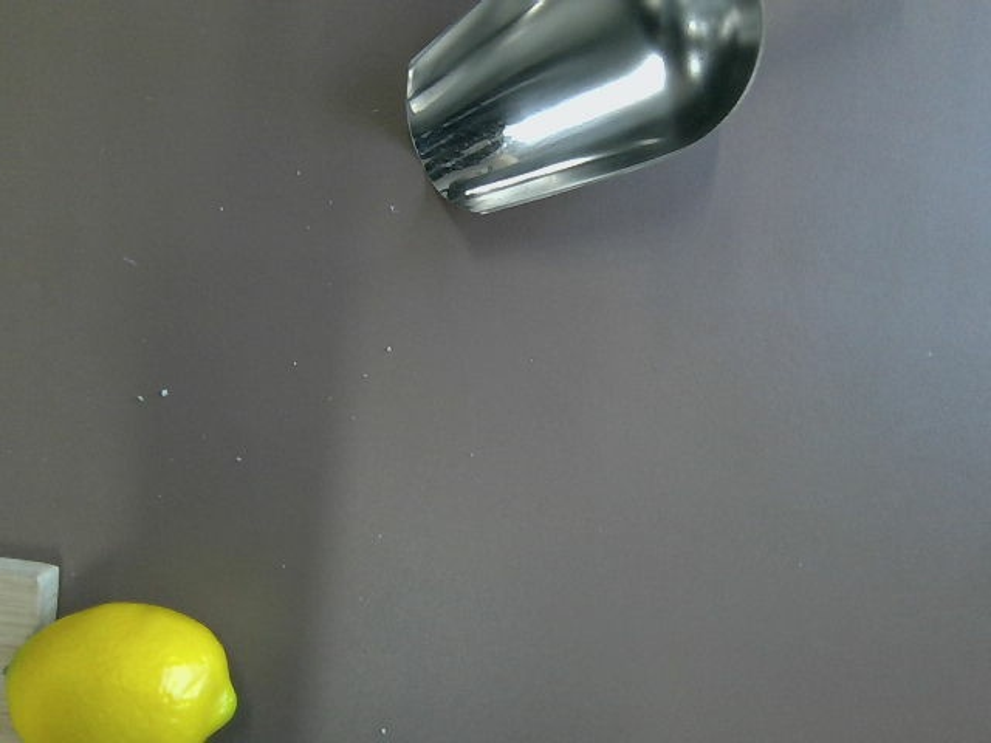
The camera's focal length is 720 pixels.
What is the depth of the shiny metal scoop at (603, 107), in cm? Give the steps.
True size ~ 13.5 cm
Edges: (406, 107), (734, 107)
Apparent size = 734 - 406 = 328 px
Depth = focal length * true size / apparent size = 720 * 13.5 / 328 = 29.6 cm
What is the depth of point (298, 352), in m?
0.325
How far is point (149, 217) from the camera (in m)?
0.318
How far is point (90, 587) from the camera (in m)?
0.330
